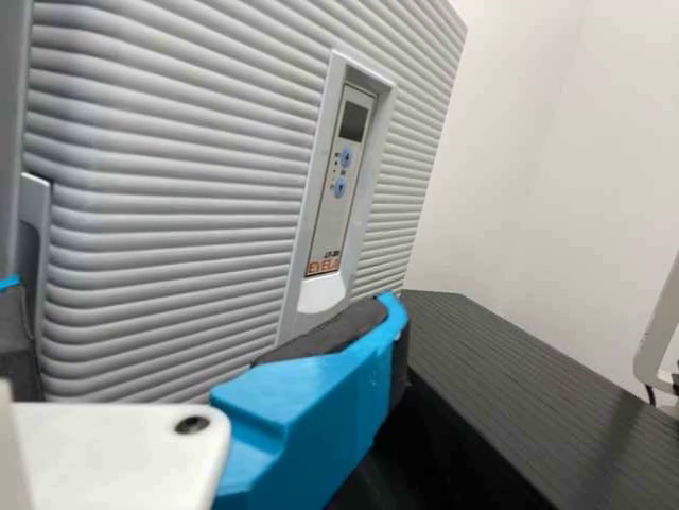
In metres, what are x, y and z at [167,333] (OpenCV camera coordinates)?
(-0.070, 0.034, 0.199)

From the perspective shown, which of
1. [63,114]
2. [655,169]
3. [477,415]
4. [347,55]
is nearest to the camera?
[63,114]

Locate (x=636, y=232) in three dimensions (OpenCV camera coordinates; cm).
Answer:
(44.2, -2.9, 70.7)

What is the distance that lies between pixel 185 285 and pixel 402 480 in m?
0.352

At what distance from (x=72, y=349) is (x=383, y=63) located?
20.9 centimetres

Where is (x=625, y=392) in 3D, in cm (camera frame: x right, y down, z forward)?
(28.0, 13.6, 46.3)

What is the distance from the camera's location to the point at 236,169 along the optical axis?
20.2 centimetres

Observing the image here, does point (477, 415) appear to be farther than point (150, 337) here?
Yes

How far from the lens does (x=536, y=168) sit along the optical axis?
810mm

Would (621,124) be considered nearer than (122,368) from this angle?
No

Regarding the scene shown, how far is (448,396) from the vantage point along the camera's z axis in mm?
375

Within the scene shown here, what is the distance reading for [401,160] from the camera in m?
0.329

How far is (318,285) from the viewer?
0.948 feet

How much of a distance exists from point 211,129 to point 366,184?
0.429 ft

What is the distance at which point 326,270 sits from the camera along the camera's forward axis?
0.294 m

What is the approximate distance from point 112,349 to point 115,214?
5.2 centimetres

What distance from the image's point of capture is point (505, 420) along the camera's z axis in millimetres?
359

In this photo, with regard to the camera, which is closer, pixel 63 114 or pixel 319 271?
pixel 63 114

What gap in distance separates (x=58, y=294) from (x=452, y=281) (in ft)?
2.298

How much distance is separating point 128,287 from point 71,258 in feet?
0.076

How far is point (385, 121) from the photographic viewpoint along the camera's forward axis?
0.289 meters

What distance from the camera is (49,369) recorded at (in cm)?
17.1

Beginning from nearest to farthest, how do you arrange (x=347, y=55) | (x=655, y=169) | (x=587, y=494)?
(x=347, y=55)
(x=587, y=494)
(x=655, y=169)
